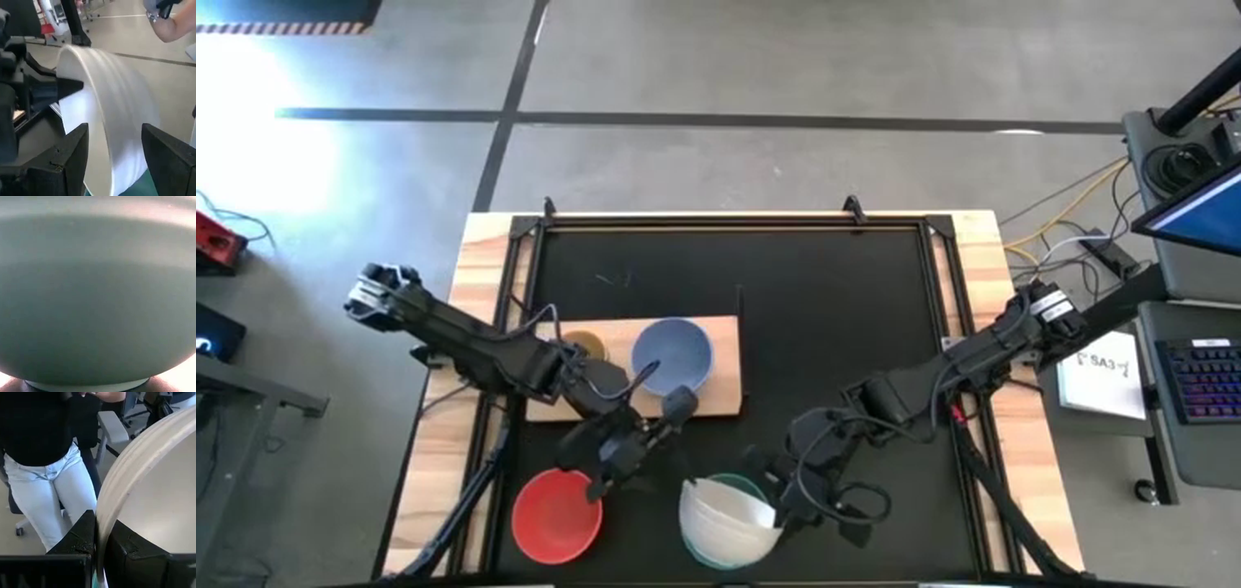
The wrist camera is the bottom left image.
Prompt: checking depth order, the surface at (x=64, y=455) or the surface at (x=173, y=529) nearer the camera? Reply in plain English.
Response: That's the surface at (x=173, y=529).

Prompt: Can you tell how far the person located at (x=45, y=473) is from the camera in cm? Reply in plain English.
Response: The camera is 74.8 cm from the person located at (x=45, y=473).

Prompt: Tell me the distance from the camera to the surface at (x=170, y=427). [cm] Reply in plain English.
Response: Roughly 8.0 cm.

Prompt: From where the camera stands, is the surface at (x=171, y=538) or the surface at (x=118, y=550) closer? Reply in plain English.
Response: The surface at (x=118, y=550) sits closer.

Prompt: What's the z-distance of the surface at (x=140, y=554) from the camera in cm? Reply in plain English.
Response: The surface at (x=140, y=554) sits about 5.9 cm away.

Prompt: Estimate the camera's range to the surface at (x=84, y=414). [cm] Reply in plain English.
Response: Somewhere near 90.0 cm.

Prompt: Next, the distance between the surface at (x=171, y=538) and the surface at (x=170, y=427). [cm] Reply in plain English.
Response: My estimate is 10.7 cm.

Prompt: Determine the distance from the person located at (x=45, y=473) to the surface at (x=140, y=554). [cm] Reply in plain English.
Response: 73.4 cm or so.

